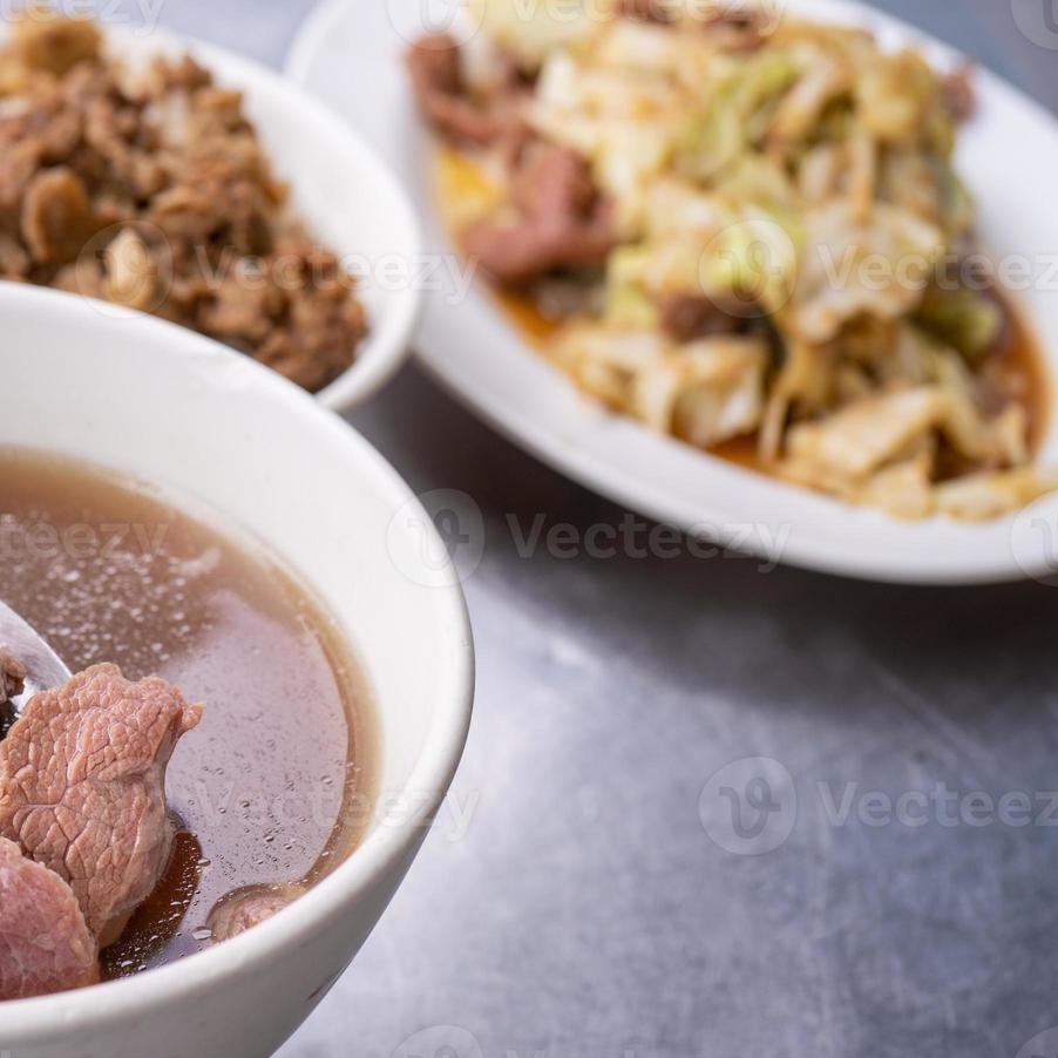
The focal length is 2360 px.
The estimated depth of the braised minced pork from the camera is 15.8 inches.
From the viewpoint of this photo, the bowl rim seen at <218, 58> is 17.4 inches away.
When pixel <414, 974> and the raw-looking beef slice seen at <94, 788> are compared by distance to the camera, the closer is the raw-looking beef slice seen at <94, 788>.
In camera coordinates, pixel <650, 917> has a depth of 13.7 inches.
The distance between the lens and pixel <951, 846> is 14.4 inches.
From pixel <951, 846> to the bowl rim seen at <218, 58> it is 7.7 inches.
